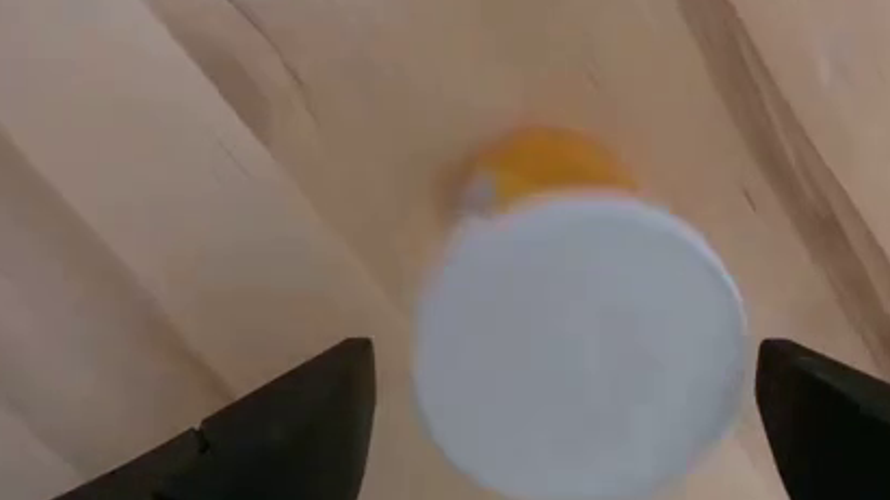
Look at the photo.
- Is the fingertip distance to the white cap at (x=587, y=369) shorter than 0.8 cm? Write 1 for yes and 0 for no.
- 0
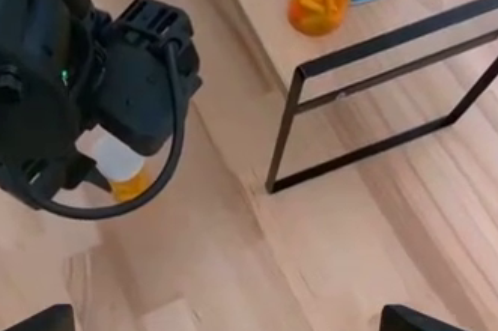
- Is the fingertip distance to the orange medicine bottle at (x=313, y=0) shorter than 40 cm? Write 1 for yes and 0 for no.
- 1
